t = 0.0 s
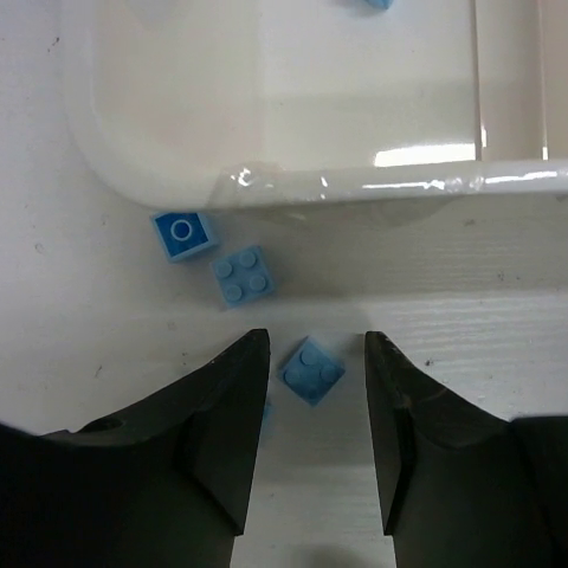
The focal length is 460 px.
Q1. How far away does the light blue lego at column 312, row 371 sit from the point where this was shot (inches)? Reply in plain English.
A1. 6 inches, roughly.

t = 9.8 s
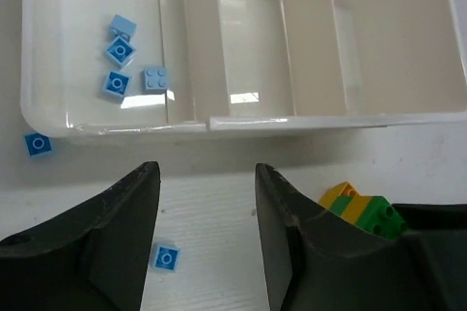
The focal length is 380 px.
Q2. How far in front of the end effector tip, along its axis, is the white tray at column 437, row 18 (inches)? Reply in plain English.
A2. 6 inches more.

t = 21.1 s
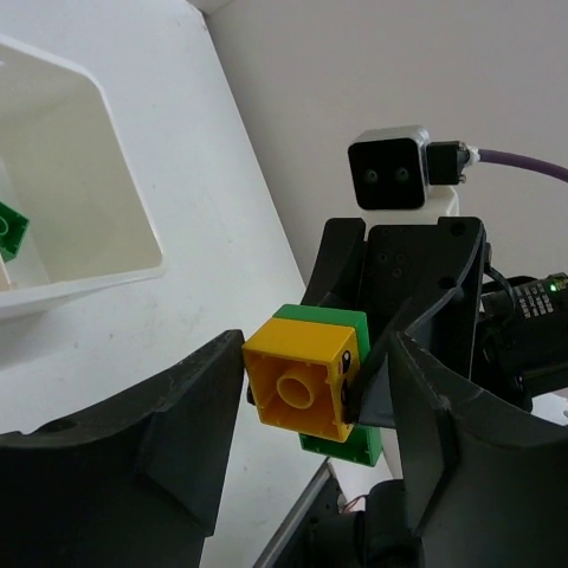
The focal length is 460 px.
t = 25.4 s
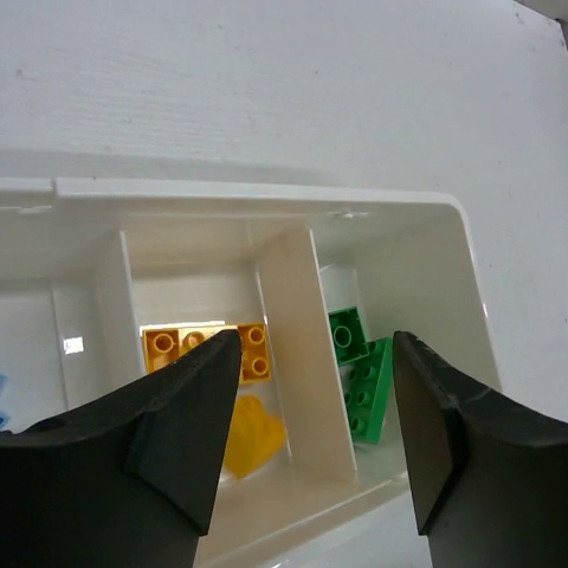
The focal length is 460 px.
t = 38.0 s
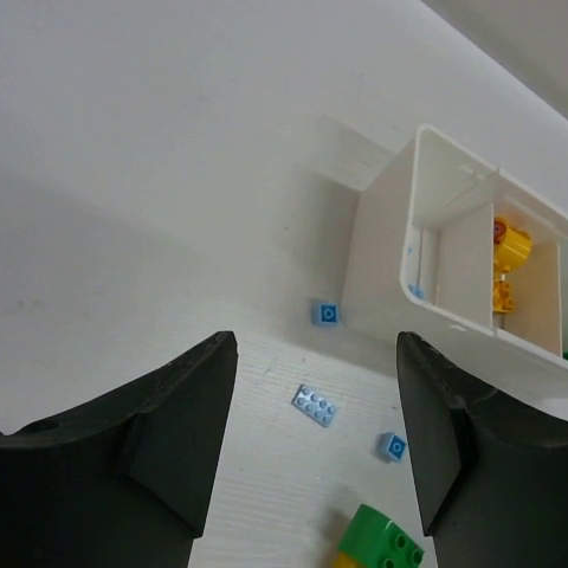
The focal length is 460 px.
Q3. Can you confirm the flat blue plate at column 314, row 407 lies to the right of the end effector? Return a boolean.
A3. False

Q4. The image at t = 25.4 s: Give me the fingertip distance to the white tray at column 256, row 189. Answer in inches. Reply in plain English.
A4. Close to 3 inches.

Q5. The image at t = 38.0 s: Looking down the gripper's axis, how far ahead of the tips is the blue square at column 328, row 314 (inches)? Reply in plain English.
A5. 5 inches ahead.

